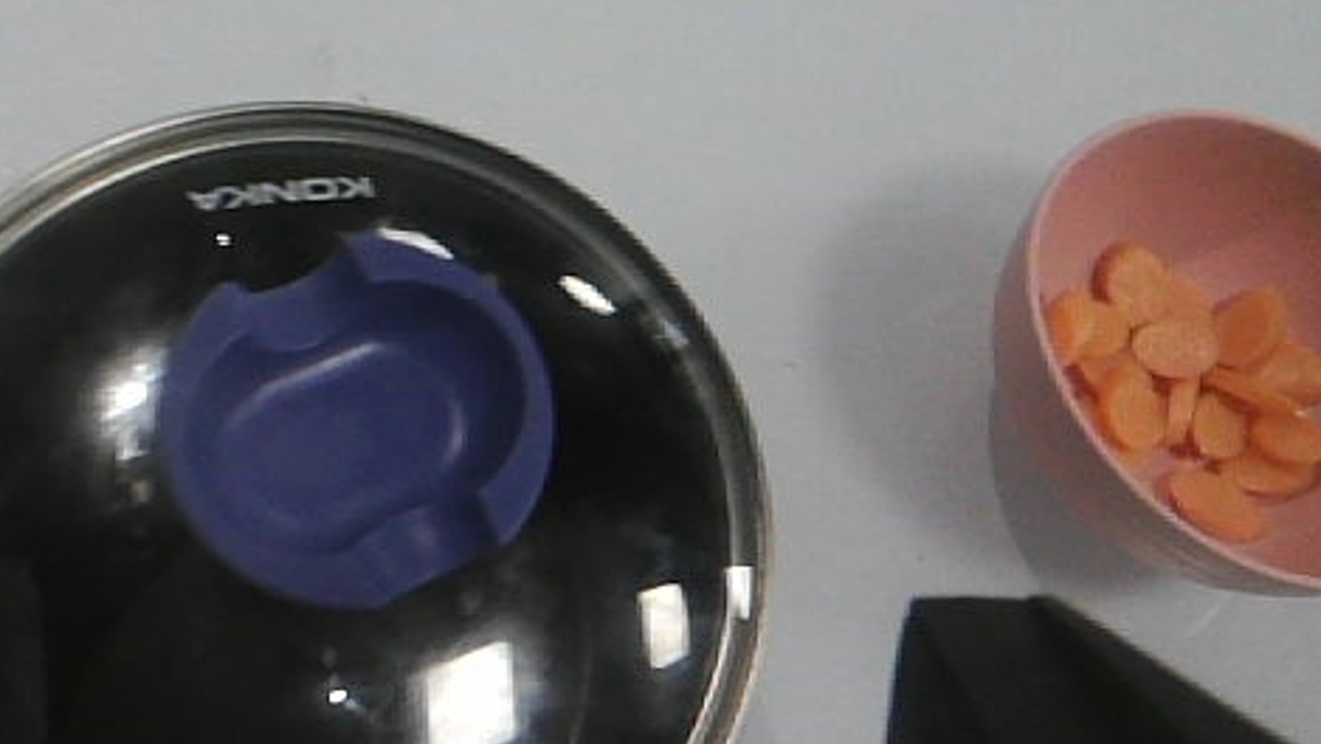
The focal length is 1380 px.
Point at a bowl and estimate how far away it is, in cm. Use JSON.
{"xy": [1249, 207], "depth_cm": 38.5}
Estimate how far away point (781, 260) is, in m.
0.401
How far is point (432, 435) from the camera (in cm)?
22.0
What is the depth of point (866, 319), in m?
0.397
